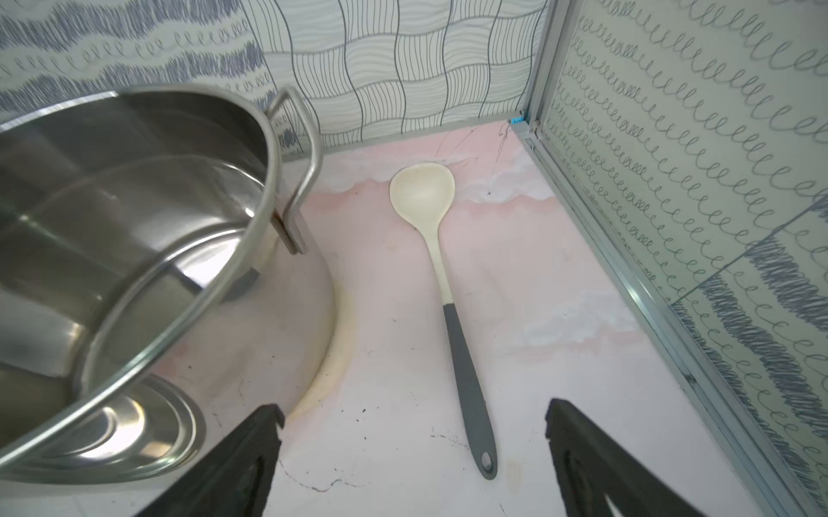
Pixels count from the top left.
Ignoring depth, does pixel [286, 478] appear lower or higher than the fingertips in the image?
Lower
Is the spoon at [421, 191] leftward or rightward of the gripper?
Right
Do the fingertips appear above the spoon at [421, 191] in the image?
No
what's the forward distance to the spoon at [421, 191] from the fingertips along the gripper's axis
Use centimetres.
31.9 cm
